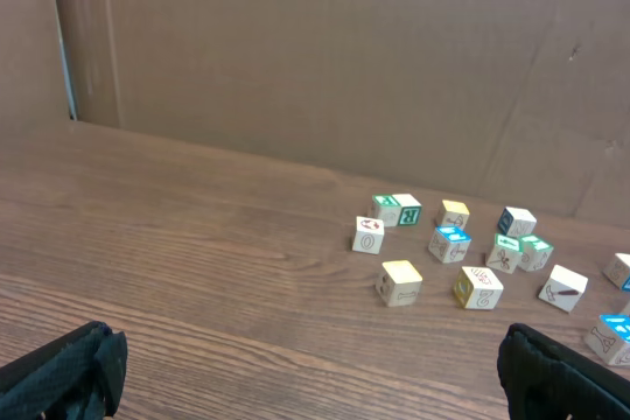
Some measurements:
Q1. Considering the blue-faced cube at <617, 338> and the wooden cube at <399, 280>, which is closer to the gripper's fingertip position?
A1. wooden cube

Q2. How should the gripper move sideways to line up with the green-faced cube at <505, 254>: to the left or to the right?
A2. right

Q3. To reach the green-faced cube at <505, 254> in this image, which way should the blue-faced cube at <617, 338> go vertically?
A3. up

